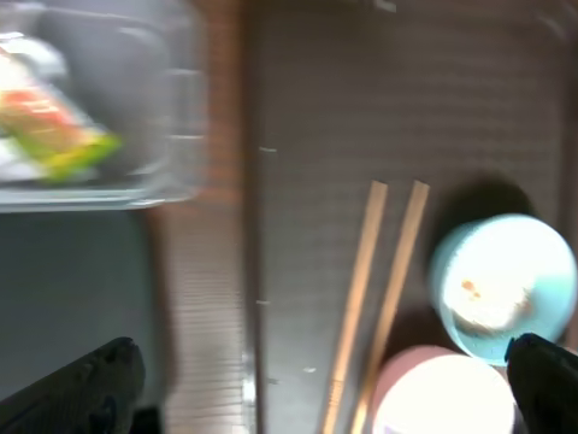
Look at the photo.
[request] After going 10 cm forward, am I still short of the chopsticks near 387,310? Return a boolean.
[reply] true
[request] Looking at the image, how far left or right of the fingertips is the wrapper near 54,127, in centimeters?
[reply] 16.4 cm to the left
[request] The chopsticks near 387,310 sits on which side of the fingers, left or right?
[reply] right
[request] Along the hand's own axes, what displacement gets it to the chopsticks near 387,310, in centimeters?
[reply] 5.6 cm to the right, then 14.7 cm down, then 19.6 cm forward
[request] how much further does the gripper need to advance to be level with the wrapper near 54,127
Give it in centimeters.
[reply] 16.8 cm
